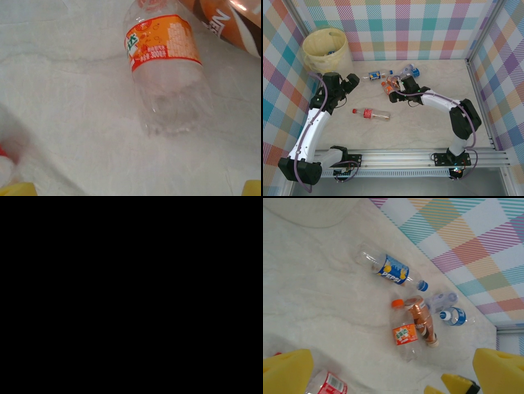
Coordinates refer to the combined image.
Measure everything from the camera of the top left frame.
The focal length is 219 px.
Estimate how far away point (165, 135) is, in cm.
19.9
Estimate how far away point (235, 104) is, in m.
0.187
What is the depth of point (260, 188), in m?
0.080
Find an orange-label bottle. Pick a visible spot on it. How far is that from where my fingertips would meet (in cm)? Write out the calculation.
Where the fingertips would meet: pixel (138, 193), depth ≈ 9.3 cm
Orange-label bottle: pixel (166, 71), depth ≈ 15.2 cm
Ahead = object depth − fingertip depth = 15.2 − 9.3 = 5.9 cm
Right of the fingertips ≈ 2.0 cm
Down from the fingertips ≈ -6.2 cm
Total distance = √(ahead² + right² + down²) = √(5.9² + 2.0² + (-6.2)²) = 8.8 cm
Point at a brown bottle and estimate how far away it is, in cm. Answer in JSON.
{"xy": [249, 15], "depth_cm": 15.0}
